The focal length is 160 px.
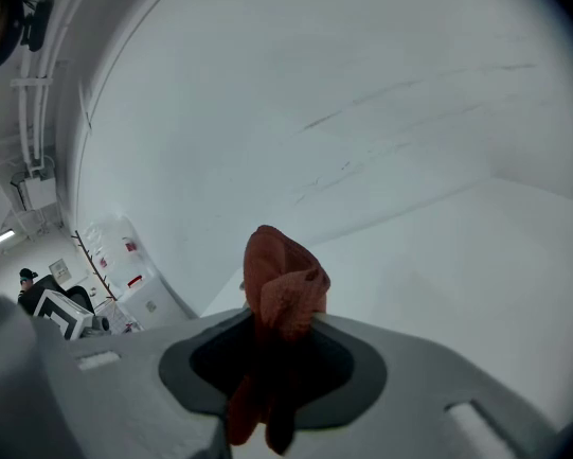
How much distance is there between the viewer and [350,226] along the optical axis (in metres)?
0.456

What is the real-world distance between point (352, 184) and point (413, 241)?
21.2cm

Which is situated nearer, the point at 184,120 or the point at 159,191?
the point at 184,120

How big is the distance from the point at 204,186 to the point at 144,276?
85.6cm

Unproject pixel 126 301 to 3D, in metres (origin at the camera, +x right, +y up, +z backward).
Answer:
(-0.936, -0.432, -0.626)

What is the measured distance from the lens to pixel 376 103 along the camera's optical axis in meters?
0.333

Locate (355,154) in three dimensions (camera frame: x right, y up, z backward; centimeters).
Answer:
(18.6, 19.9, -39.3)

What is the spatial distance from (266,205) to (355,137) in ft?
1.057

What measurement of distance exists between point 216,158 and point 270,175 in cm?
20.5

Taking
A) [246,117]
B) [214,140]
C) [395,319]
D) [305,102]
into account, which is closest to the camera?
[395,319]

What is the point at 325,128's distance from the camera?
389 mm

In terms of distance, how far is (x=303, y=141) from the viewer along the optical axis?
0.414 m

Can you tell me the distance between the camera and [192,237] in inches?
25.25

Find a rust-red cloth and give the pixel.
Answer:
(285,277)

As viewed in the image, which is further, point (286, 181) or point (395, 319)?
point (286, 181)

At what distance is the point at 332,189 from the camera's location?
17.27 inches

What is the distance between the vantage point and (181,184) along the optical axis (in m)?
0.560

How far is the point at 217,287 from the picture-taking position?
709mm
